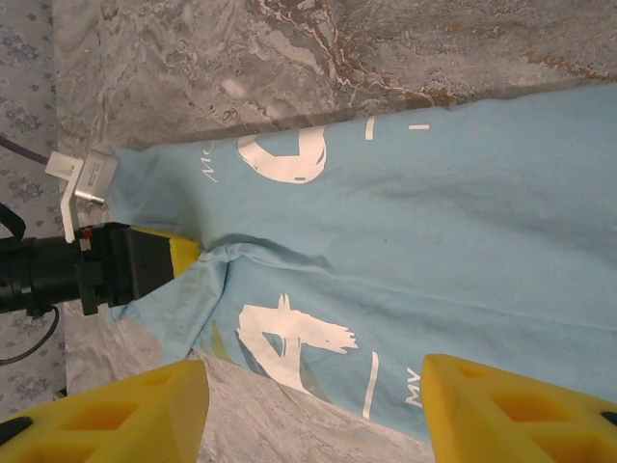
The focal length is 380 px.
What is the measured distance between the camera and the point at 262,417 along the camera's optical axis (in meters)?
0.338

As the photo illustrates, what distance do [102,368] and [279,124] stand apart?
1.517 ft

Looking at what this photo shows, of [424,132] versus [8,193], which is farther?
[8,193]

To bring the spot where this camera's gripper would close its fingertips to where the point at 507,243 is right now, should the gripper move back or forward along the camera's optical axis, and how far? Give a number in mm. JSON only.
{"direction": "forward", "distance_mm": 115}

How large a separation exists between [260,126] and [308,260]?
4.83 inches

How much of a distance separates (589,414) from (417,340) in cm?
18.7

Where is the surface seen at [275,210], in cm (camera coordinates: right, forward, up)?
(-2.8, 30.2, 1.7)

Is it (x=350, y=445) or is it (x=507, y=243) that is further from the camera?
(x=350, y=445)

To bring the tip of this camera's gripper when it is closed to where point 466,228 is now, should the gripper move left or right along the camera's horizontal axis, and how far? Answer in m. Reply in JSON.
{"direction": "right", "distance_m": 0.091}

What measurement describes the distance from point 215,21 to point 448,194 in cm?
27.8

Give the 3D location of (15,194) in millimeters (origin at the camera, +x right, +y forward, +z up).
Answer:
(-490, 621, 63)

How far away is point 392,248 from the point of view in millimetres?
251

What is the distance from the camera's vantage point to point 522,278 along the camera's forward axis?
8.04 inches

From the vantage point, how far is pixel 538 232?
199 millimetres

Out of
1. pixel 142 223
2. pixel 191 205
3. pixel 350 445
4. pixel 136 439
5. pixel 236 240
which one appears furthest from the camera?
pixel 142 223

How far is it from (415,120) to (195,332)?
0.301 meters

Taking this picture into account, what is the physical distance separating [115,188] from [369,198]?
0.347m

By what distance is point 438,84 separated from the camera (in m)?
0.228

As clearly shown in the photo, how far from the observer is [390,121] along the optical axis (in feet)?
0.788

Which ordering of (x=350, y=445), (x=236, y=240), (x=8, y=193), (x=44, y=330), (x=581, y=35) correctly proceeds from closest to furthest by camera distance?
(x=581, y=35)
(x=350, y=445)
(x=236, y=240)
(x=8, y=193)
(x=44, y=330)

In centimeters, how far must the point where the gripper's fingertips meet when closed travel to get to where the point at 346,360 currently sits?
19.6

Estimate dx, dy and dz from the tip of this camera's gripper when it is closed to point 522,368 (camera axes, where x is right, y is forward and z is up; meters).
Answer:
(0.117, 0.114, -0.041)

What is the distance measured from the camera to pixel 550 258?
0.196 meters

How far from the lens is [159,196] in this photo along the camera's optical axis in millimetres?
401

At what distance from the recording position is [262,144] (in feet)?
0.955

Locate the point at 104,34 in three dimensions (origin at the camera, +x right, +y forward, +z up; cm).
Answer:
(-27.1, 49.2, 26.1)
